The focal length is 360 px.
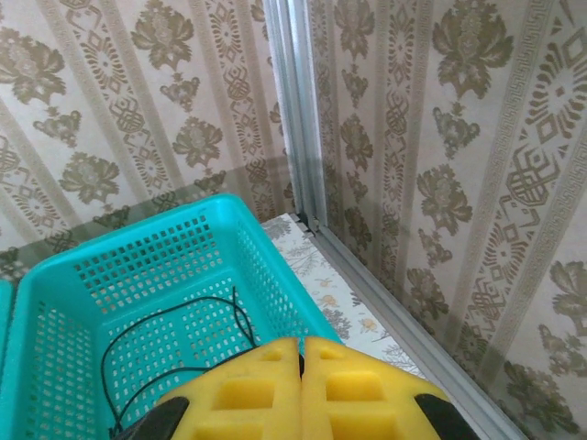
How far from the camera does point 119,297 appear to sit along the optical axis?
458 millimetres

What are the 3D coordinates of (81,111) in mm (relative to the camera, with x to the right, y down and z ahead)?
(-244, -123, 402)

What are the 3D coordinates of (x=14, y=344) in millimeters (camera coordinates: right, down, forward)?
(-260, 115, 326)

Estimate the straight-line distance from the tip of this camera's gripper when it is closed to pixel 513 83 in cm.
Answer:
22.9

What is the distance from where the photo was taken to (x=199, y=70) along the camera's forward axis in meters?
0.437

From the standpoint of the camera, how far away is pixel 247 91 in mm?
478

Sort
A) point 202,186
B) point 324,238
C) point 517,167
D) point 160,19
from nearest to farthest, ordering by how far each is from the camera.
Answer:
point 517,167, point 160,19, point 202,186, point 324,238

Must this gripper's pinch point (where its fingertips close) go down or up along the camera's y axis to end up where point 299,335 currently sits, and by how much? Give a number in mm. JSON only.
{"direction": "down", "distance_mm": 75}

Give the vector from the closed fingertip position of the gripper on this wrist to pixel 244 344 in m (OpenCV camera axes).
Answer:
(-0.062, 0.110, 0.325)

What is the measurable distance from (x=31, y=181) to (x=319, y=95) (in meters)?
0.367

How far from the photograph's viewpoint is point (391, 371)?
0.072m

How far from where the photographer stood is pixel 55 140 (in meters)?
0.406

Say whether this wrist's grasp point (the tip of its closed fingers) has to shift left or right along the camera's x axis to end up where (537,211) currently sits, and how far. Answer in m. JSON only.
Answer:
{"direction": "right", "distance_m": 0.167}

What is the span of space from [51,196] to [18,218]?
0.046m

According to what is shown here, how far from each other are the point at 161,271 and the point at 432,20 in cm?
41.1

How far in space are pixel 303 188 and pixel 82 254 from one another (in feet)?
1.055

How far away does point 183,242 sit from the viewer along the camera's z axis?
470 millimetres

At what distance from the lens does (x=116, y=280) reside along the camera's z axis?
1.480 feet

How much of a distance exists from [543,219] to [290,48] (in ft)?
1.128

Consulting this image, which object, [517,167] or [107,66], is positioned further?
[107,66]

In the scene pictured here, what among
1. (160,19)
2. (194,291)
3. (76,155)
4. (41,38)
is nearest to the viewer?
(41,38)

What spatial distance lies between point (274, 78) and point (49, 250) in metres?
0.378

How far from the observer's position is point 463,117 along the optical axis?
274 millimetres

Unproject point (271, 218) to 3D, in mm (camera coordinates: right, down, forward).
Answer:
(-43, -2, 613)

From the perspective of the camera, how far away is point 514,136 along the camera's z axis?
0.242 meters

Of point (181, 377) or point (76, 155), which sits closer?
point (181, 377)

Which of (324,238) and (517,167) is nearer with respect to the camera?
(517,167)
